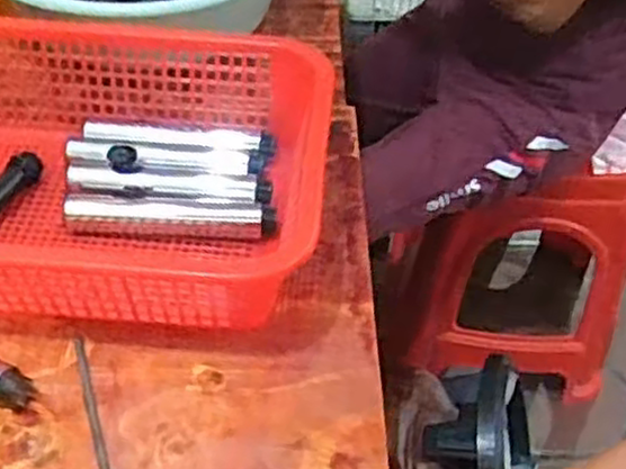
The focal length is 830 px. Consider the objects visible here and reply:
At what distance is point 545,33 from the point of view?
2.966ft

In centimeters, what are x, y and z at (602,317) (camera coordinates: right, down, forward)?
(41.1, 11.9, 116.9)

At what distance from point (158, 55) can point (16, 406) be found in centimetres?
28.4

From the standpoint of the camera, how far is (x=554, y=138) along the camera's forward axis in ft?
3.049

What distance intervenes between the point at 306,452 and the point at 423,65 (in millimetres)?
707

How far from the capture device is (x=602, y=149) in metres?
1.032

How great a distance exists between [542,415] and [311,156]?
0.881m

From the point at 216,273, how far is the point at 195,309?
0.219 feet

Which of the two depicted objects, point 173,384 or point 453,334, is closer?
point 173,384

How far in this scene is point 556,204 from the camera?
105.6 centimetres

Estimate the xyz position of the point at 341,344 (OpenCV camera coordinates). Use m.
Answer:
(0.019, 0.073, 0.543)

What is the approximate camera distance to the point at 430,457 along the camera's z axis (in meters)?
0.812

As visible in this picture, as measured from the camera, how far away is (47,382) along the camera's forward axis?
518 millimetres

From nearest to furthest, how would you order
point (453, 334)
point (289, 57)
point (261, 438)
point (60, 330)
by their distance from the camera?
point (261, 438), point (60, 330), point (289, 57), point (453, 334)

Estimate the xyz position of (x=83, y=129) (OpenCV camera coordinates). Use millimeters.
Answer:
(-179, -81, 659)

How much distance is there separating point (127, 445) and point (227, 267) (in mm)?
128

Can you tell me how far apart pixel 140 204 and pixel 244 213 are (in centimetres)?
7.6

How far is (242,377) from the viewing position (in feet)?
1.728

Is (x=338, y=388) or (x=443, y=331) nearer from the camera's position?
(x=338, y=388)

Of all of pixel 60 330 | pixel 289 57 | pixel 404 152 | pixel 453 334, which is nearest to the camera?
pixel 60 330

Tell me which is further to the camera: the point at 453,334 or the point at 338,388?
the point at 453,334

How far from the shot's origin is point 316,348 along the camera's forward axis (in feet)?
1.780

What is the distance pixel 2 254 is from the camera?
1.544 ft
